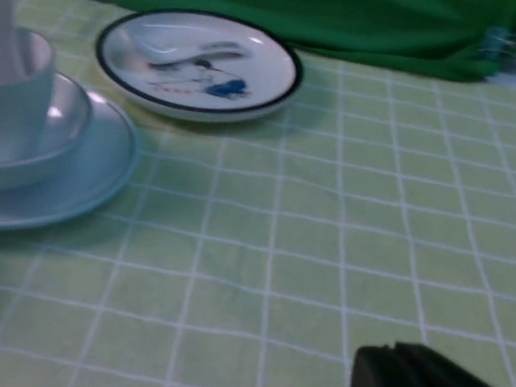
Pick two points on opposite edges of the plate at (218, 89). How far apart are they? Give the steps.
Actual size: about 18.3 cm
Edges: (96, 50), (301, 82)
Apparent size = sqrt((301 - 96)^2 + (82 - 50)^2) = 207 px
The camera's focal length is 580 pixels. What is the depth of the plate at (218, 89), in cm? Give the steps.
Distance = focal length * actual size / apparent size = 580 * 18.3 / 207 = 51.3 cm
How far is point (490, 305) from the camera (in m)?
0.373
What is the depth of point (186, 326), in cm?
33.0
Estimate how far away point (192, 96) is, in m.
0.504
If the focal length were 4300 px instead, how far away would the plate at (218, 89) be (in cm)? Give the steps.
Distance = focal length * actual size / apparent size = 4300 * 18.3 / 207 = 380.1 cm
